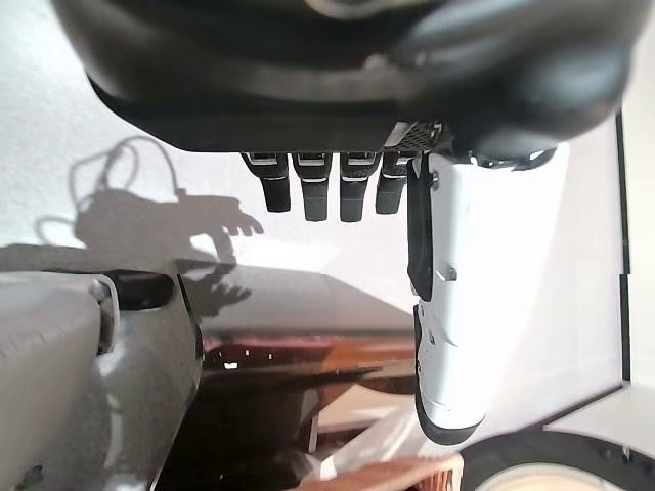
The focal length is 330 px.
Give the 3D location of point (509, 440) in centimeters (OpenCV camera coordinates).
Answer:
(22.1, 25.7, 42.4)

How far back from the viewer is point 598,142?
1.021m

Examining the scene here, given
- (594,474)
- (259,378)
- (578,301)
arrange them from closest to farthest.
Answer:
1. (259,378)
2. (594,474)
3. (578,301)

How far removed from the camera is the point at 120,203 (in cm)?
44.9

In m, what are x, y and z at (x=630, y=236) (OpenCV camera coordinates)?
(0.962, -0.010, 1.079)

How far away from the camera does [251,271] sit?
51.7 centimetres

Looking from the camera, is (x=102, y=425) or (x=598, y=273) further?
(x=598, y=273)

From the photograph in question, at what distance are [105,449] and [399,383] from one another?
388 millimetres

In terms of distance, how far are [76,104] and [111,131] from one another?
0.156 ft

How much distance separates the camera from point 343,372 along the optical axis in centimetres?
26.2

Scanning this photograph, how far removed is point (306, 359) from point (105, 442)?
0.349 m

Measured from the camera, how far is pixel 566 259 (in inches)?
34.99

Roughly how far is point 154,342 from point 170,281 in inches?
3.21

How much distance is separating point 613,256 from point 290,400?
3.965 feet

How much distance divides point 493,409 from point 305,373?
0.656m

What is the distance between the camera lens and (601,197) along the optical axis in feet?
3.315

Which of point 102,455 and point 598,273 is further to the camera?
point 598,273

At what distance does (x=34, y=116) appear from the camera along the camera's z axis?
406mm

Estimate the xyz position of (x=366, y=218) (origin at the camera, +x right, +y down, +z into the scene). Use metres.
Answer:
(0.056, -0.040, 0.614)

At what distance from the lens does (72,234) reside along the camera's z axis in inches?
16.61

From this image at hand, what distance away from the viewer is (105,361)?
0.421m

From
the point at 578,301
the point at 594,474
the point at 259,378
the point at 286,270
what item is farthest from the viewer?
the point at 578,301
